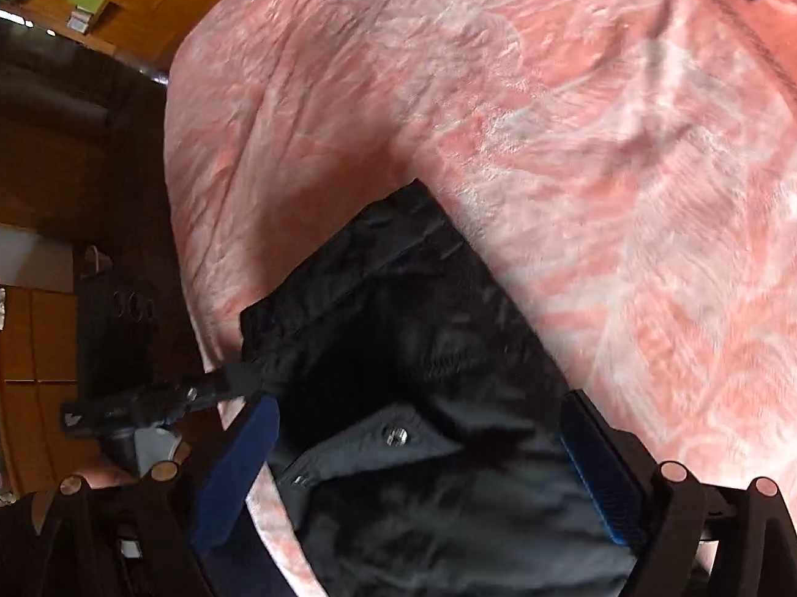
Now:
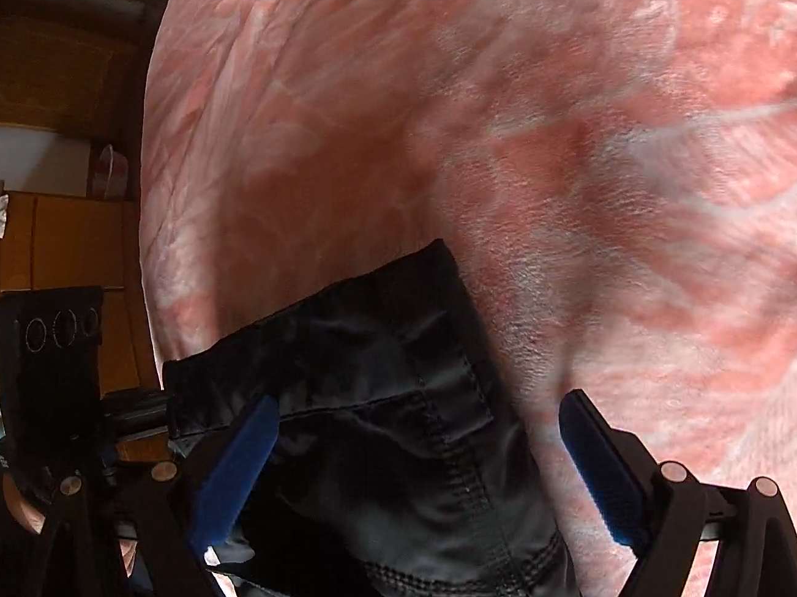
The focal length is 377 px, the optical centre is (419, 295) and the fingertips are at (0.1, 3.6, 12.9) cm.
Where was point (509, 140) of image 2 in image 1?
[445, 136]
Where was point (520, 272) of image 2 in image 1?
[464, 197]
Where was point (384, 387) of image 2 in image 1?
[404, 243]
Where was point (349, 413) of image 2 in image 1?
[385, 269]
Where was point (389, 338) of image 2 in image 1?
[403, 217]
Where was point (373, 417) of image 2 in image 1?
[401, 261]
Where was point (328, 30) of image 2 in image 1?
[329, 98]
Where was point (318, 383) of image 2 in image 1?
[365, 259]
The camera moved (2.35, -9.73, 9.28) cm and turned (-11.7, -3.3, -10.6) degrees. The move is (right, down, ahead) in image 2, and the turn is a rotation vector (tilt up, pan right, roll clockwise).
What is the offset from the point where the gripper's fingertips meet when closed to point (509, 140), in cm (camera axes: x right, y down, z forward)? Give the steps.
In image 1: (445, 136)
Lens distortion: too large to triangulate
Depth ≈ 12.8 cm
Right of the camera ≈ 3.3 cm
Down from the camera ≈ -5.7 cm
Offset = (right, down, depth) - fingertips = (3.3, -5.7, 12.8) - (0.1, 3.6, 12.9) = (3.2, -9.3, -0.1) cm
If I closed now, would that point be between the fingertips? no
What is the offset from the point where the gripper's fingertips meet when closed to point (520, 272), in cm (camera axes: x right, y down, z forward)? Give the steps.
In image 1: (464, 197)
Lens distortion: small
Without the rotation = (464, 197) rotated by (11.7, 3.3, 10.6) degrees = (517, 121)
Shift in y = 121 - 272 = -151 px
Pixels from centre = 121 - 295 = -174 px
Depth = (focal length · move down - pixels from centre · move ahead) / shift = (377 · (-9.73) - (-174) · 9.28) / (-151) = (-3668.21 - (-1614.72)) / (-151) = -2053.49 / (-151) = 13.6 cm
Right of the camera = (x - centre x) · depth / focal length = (520 - 419) · 13.6 / 377 = 3.6 cm
Down from the camera = (y - centre y) · depth / focal length = (272 - 295) · 13.6 / 377 = -0.8 cm
Offset = (right, down, depth) - fingertips = (3.6, -0.8, 13.6) - (0.1, 3.6, 12.9) = (3.5, -4.4, 0.7) cm
If I closed now, would that point be between the fingertips? no
